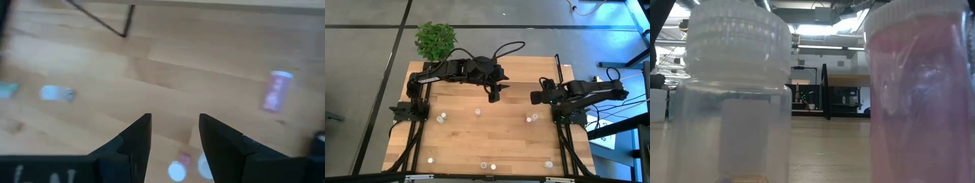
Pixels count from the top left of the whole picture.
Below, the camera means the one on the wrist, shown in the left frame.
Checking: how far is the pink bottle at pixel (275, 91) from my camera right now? 10.1 inches
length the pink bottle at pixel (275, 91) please 2.7 inches
